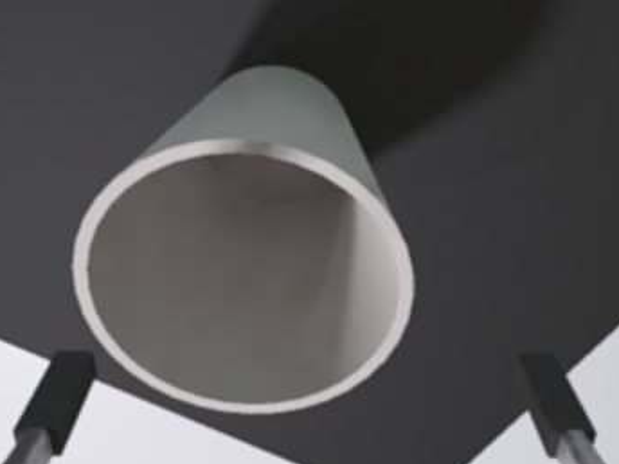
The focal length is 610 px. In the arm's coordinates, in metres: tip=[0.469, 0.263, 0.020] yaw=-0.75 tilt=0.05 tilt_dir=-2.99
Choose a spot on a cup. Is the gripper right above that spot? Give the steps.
Cup: at (247, 252)
Spot straight below the gripper: (315, 161)
Offset right in the image ≈ -0.021 m
Offset up in the image ≈ -0.020 m
Image right, in the arm's axes = (cos(yaw), sin(yaw)) = (cos(-0.75), sin(-0.75)) = (0.732, -0.682)
Image up, in the arm's axes = (-sin(yaw), cos(yaw)) = (0.682, 0.732)
Move = offset right × image right + offset up × image up = -0.021 × (0.732, -0.682) + (-0.020) × (0.682, 0.732) = (-0.029, 0.000) m
Goal = tip + move = (0.469, 0.263) + (-0.029, 0.000) = (0.440, 0.263) m
Distance to move = √((-0.029)² + 0.000²) = 0.029 m
Lined up (within 0.02 m)? 0.029 ≥ 0.02, so no
